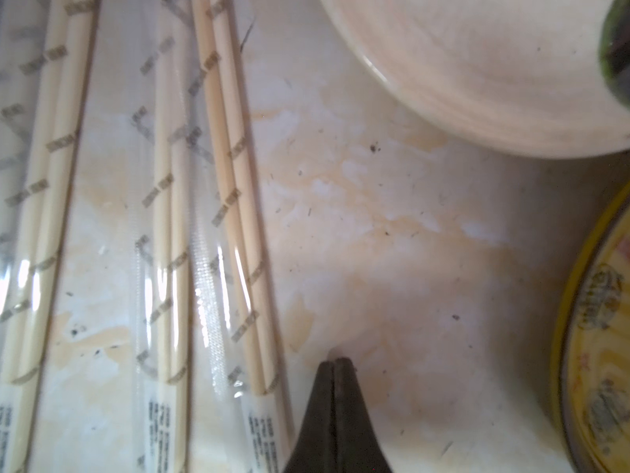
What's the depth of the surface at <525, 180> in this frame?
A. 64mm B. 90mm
B.
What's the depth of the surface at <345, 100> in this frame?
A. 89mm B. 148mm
A.
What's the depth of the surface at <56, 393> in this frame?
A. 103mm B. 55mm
A.
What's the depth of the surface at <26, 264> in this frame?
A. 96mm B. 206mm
A.
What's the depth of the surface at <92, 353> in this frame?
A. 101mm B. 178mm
A.
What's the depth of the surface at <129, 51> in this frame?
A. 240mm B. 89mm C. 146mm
B.
